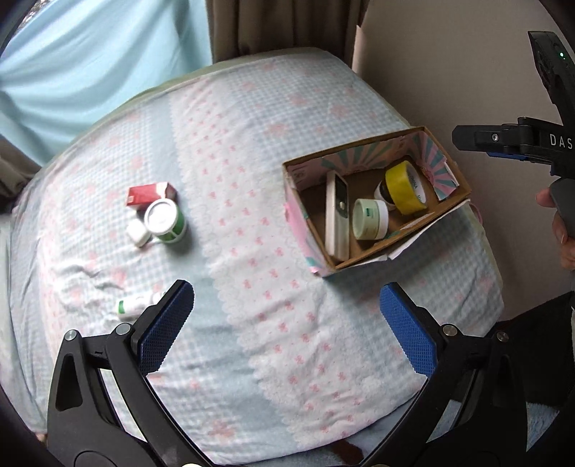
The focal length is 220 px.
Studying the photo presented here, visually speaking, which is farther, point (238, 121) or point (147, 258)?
point (238, 121)

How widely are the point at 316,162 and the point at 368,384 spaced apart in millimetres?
383

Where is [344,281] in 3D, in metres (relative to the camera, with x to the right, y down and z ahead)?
(0.094, 0.103, 0.354)

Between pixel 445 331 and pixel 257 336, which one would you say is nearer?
pixel 445 331

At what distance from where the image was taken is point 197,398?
263 mm

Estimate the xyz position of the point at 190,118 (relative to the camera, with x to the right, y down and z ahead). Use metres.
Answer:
(-0.253, -0.263, 0.491)

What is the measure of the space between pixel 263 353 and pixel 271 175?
323 millimetres

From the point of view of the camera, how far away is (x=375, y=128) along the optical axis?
1.580 feet

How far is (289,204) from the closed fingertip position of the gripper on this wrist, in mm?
236

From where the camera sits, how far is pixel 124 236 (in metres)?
0.37

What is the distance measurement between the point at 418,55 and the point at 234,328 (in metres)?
0.88

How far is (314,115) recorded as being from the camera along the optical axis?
1.609 feet

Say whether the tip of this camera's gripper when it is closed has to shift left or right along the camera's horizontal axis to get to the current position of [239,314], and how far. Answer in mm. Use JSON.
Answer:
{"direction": "left", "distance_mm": 79}

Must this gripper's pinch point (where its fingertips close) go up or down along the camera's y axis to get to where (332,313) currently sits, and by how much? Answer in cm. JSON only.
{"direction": "down", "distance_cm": 11.6}

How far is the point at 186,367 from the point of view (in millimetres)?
288

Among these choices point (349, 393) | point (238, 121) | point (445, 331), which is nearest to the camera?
point (445, 331)

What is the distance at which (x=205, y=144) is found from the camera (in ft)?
1.50

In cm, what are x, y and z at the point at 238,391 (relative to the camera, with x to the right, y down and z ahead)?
(-8.2, 27.9, 27.6)

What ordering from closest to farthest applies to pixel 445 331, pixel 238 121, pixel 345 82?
pixel 445 331, pixel 238 121, pixel 345 82

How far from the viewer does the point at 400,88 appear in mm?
632

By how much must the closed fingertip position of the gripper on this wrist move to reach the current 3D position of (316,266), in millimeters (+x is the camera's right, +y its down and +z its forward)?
(45, 39, 219)

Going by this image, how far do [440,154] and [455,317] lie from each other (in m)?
0.32

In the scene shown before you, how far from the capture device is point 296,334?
1.052 ft

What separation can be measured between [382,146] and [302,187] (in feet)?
0.55

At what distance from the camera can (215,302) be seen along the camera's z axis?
339mm

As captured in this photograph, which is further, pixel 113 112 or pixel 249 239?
pixel 113 112

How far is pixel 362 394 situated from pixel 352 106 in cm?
63.8
